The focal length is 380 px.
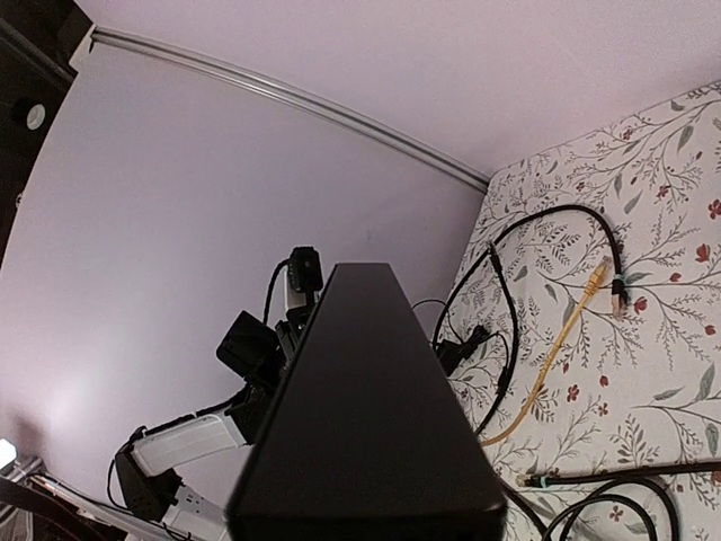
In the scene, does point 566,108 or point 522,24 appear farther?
point 566,108

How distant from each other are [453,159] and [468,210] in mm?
110

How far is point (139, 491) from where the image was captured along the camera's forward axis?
16.92 inches

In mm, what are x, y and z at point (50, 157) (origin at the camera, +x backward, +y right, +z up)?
(-616, -674, 240)

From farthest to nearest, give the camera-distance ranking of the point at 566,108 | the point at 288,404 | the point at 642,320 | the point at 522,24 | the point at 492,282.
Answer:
the point at 492,282, the point at 566,108, the point at 522,24, the point at 642,320, the point at 288,404

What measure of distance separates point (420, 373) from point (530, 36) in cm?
40.4

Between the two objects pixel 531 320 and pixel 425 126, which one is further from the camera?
pixel 425 126

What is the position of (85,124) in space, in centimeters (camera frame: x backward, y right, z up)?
(-62.8, -58.7, 30.5)

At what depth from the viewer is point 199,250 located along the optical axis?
68.7cm

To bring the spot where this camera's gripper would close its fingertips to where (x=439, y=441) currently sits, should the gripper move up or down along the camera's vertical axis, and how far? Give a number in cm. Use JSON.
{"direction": "up", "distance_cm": 2.6}

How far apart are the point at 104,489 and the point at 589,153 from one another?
1147 mm

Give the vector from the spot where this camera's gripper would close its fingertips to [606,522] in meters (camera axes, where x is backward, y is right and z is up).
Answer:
(-0.115, 0.186, -0.143)

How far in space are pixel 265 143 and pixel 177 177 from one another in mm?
185

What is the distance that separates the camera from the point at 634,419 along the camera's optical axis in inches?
9.23

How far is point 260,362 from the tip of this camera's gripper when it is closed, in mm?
387

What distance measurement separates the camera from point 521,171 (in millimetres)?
601

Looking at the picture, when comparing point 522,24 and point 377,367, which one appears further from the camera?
point 522,24

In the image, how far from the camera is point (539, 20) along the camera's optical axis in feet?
0.986

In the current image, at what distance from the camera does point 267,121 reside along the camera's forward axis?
2.295 feet

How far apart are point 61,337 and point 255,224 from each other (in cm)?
50.1

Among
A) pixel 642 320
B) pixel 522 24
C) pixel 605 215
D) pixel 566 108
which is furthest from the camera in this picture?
pixel 566 108

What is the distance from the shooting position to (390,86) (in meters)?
0.562

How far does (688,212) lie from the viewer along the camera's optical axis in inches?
9.69

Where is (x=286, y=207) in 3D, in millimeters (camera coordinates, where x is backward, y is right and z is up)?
(-713, -143, 115)

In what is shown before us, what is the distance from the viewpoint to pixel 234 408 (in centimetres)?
45.7

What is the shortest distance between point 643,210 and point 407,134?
0.500 metres

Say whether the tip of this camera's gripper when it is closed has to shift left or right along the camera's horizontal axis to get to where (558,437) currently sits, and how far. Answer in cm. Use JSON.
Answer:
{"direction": "right", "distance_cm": 18.4}
